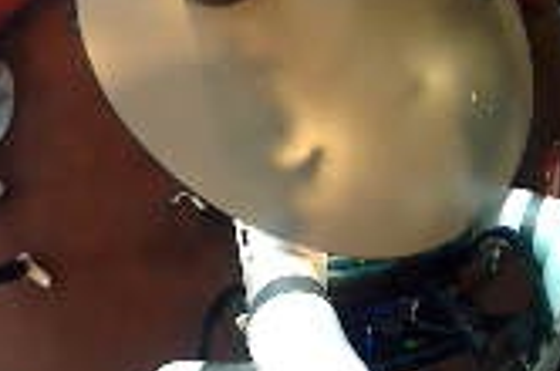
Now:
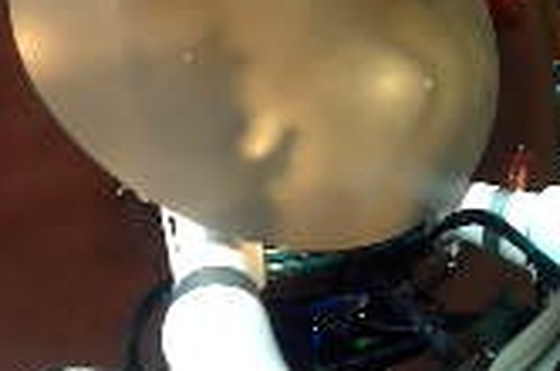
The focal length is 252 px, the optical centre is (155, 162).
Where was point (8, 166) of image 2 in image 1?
[65, 175]
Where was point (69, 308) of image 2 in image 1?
[122, 311]
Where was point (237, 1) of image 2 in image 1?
[300, 28]
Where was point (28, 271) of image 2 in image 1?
[84, 274]
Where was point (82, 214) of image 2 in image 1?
[138, 220]
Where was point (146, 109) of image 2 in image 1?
[223, 131]
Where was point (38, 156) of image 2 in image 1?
[95, 165]
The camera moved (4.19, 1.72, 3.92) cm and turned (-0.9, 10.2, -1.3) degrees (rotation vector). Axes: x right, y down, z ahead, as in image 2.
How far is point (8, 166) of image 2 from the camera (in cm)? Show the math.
Same point in image 1: (65, 175)
Lens distortion: too large to triangulate
Depth by eye ≈ 132.0 cm
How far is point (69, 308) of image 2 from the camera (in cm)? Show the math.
Same point in image 1: (122, 311)
Lens distortion: too large to triangulate
Depth by eye ≈ 130.9 cm
